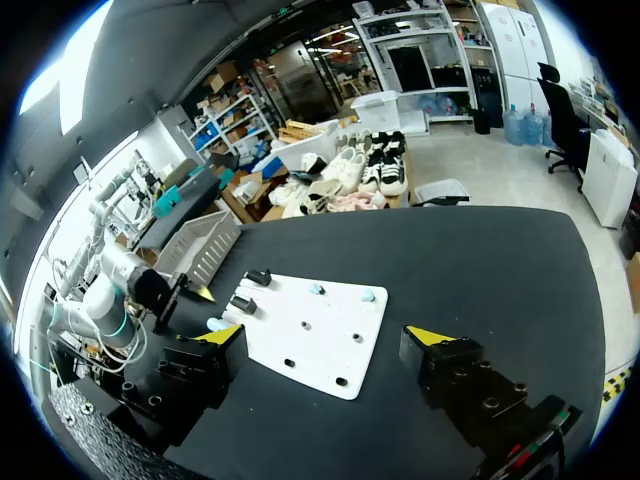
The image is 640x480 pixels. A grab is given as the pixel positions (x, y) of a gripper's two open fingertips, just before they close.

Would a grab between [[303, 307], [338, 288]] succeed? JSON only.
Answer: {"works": false, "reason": "slips"}

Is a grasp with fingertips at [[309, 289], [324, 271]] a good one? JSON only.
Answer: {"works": false, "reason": "slips"}

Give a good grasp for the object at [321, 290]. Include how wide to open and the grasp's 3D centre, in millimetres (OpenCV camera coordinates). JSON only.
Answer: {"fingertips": [[305, 291], [332, 291]], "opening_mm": 47, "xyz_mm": [-9, 62, 321]}

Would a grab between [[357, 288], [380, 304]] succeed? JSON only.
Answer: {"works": true}

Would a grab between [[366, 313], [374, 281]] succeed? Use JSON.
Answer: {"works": true}

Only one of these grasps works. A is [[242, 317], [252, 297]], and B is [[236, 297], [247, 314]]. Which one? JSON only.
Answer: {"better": "A", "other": "finger_hits_object"}

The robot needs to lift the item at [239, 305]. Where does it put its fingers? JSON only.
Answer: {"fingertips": [[244, 326], [250, 291]]}

